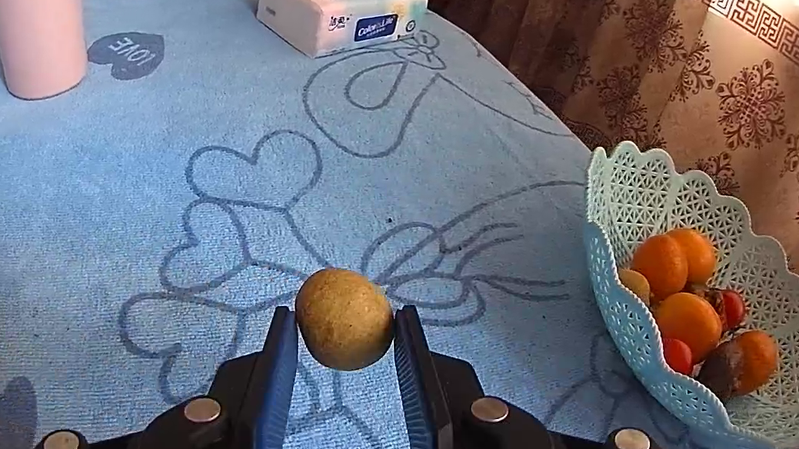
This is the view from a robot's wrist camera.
**Which wording, closer to or farther from, turns 'the tissue pack is ___ the lens than the round tan fruit near (343, 319)' into a correct statement?**
farther from

**Would the round tan fruit near (343, 319) need a longer hook than the tissue pack to pull it in to the camera?**
no

**When a scanner sweeps this picture from top to bottom, does it reach the tissue pack earlier than the round tan fruit near (343, 319)?**
yes

